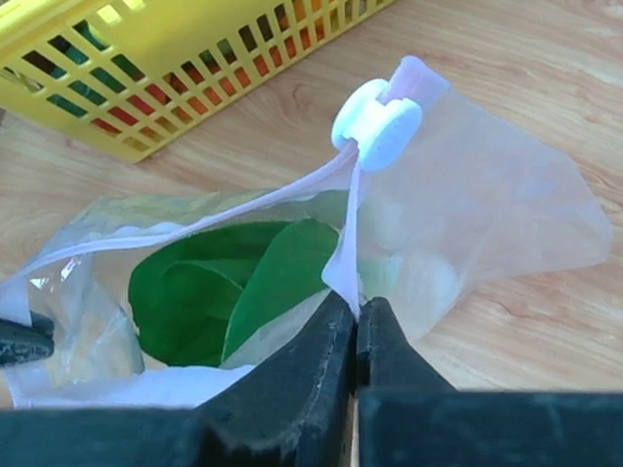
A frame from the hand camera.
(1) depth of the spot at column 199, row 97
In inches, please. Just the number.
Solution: 19.1
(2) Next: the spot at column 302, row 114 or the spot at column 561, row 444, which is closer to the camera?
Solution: spot at column 561, row 444
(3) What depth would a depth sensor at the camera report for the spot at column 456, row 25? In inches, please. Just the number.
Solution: 20.7
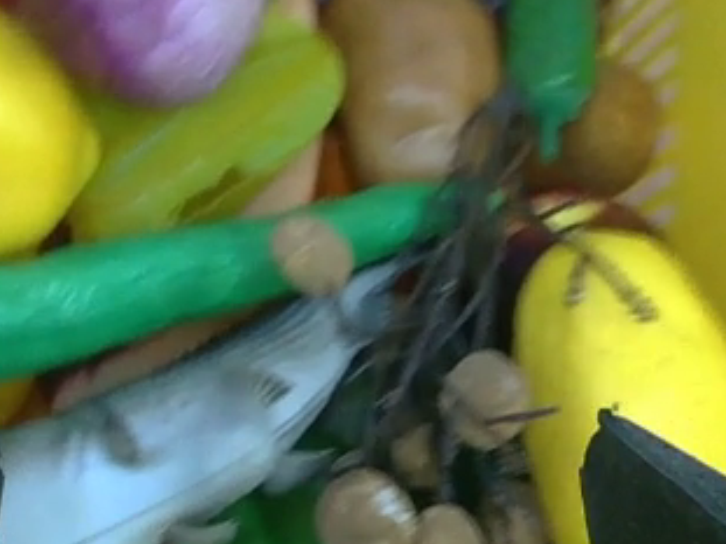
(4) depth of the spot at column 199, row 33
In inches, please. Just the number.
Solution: 9.1
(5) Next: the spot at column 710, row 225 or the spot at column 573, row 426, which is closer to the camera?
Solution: spot at column 573, row 426
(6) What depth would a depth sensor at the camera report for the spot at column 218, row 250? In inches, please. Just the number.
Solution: 10.3
